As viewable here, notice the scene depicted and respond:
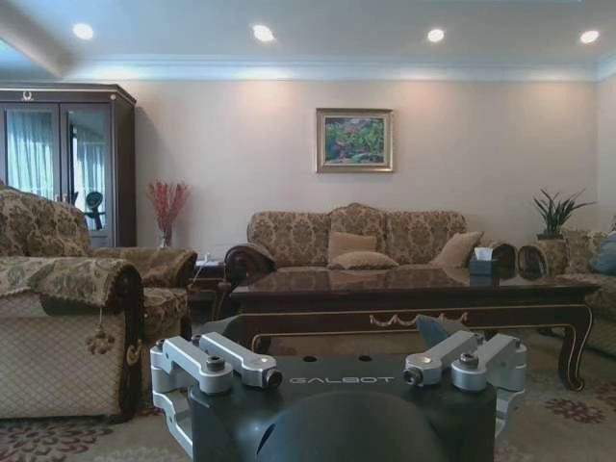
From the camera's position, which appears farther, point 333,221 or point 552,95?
point 552,95

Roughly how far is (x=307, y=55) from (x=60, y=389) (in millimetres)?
3487

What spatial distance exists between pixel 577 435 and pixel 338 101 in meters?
3.327

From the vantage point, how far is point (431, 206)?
12.807 feet

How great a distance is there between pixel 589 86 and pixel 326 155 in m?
2.910

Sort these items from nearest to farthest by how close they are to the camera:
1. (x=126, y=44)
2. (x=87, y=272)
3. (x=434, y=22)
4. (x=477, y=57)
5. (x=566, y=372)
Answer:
(x=87, y=272) < (x=566, y=372) < (x=434, y=22) < (x=126, y=44) < (x=477, y=57)

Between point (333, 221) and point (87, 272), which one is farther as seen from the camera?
point (333, 221)

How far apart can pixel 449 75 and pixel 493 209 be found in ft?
4.815

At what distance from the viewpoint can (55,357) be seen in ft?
4.849

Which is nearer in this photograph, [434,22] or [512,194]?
[434,22]

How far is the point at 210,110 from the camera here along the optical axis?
3802 millimetres

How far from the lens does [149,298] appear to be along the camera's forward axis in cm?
182.4

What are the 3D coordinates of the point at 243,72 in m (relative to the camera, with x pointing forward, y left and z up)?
(3.819, 0.659, 1.657)

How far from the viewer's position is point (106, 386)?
1.485 metres

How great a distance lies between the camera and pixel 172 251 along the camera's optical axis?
7.769ft

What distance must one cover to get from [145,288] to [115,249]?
1.118 feet

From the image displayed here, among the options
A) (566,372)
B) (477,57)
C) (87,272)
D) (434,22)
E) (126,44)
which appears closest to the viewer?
(87,272)

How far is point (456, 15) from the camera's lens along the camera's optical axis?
3104mm

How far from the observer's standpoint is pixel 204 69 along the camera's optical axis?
3795mm

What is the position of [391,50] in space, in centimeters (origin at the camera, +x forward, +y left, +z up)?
(372.1, -81.1, 183.6)

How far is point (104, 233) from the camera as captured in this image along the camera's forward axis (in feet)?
10.999

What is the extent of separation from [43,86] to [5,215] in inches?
87.49

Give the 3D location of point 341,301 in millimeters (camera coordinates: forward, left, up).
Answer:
(1697, -143, -292)
